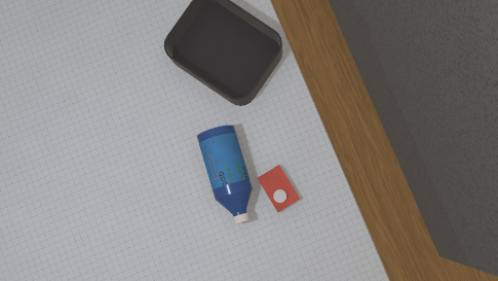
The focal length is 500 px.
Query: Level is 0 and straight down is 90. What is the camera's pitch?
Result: 81°
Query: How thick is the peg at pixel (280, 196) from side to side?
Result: 2.4 cm
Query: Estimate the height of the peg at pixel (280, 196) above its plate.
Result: 0.8 cm
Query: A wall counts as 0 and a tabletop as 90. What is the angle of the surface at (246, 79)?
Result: 90°
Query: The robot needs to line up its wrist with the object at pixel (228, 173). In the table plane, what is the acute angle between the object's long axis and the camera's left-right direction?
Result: 74°
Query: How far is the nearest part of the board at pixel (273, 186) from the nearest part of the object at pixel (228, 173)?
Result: 1.5 cm
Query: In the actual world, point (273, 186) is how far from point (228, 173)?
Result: 9.5 cm
